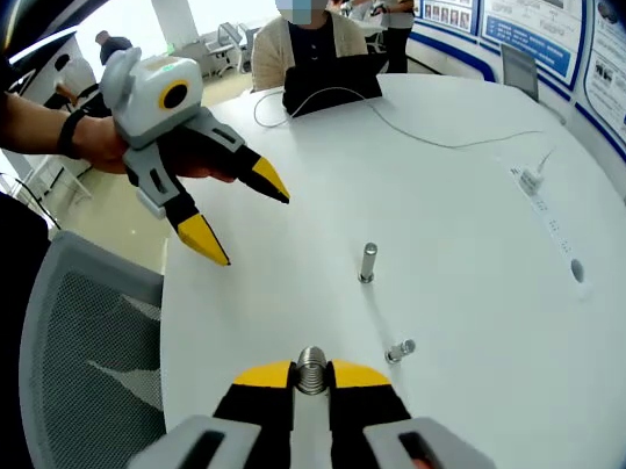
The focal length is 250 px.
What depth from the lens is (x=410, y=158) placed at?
0.355m

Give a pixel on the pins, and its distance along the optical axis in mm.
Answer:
[368, 261], 215 mm

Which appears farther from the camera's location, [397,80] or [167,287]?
[397,80]

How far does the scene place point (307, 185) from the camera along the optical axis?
341 millimetres

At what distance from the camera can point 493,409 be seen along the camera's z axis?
0.145 metres

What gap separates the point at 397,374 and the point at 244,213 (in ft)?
0.886

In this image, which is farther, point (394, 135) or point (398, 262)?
point (394, 135)

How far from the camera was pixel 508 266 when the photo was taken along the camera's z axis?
0.231 meters

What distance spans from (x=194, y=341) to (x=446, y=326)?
0.879 feet

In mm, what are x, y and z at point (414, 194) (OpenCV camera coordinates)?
(137, -56, 310)

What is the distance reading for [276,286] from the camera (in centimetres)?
25.7

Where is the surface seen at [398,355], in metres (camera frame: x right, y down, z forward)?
(0.070, 0.097, 0.171)

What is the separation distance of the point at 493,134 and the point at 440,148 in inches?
7.17

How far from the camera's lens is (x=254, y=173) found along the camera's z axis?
0.689 feet

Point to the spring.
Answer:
[310,368]

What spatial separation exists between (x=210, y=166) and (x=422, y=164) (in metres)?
0.300

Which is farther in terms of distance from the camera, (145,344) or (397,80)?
(397,80)

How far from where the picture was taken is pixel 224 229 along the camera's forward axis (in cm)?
31.3

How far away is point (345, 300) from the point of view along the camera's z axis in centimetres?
24.0
